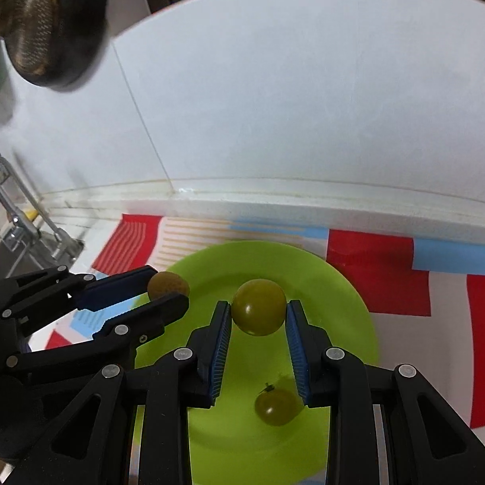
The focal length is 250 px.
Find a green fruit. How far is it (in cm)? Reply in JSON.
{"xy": [257, 309], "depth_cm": 10.9}
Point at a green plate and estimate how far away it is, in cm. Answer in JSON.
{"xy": [233, 448], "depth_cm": 12.7}
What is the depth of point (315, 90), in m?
0.154
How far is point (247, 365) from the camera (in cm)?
17.4
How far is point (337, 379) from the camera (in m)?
0.066
